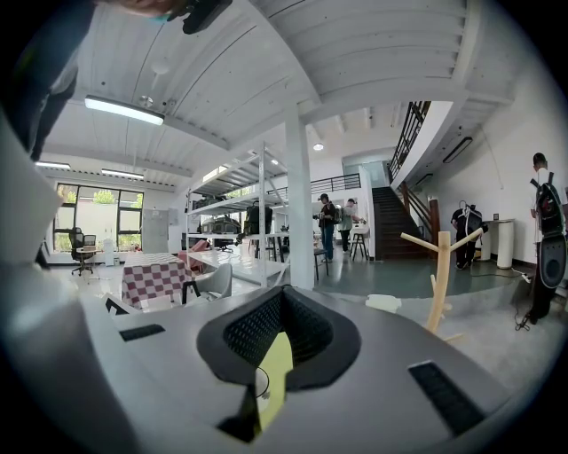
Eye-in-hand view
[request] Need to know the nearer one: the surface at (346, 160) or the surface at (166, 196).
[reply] the surface at (166, 196)
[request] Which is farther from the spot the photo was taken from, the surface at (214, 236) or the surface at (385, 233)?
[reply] the surface at (385, 233)
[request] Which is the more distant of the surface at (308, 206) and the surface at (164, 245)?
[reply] the surface at (164, 245)
